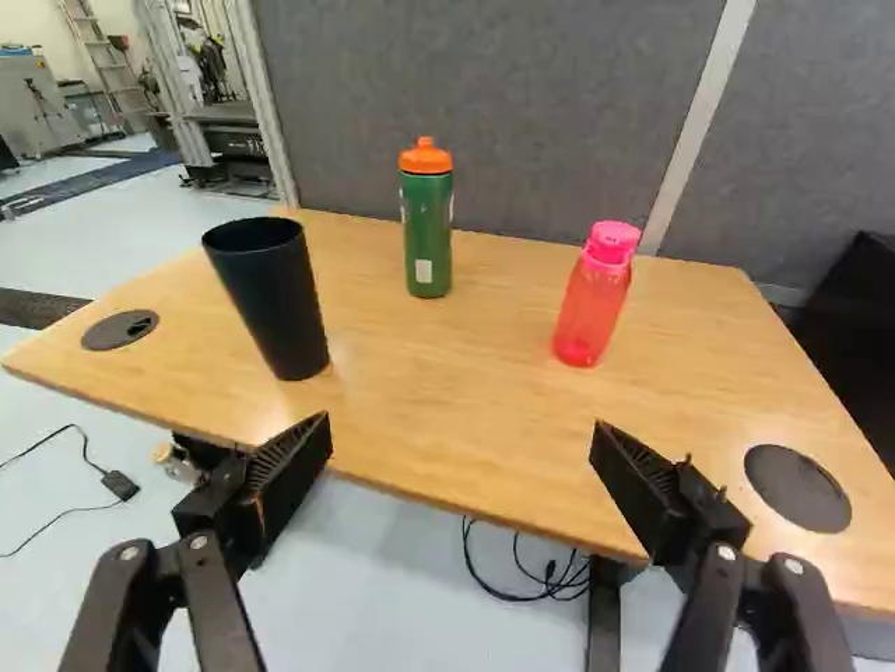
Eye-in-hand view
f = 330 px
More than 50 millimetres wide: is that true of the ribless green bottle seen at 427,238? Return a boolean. true
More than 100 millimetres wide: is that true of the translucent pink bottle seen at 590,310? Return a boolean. false
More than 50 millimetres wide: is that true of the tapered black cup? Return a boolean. true
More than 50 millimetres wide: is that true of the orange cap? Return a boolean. true
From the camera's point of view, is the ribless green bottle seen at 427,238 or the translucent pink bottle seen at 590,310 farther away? the ribless green bottle
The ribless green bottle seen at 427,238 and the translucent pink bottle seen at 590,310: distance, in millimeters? around 247 millimetres
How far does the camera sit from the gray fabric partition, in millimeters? around 625 millimetres
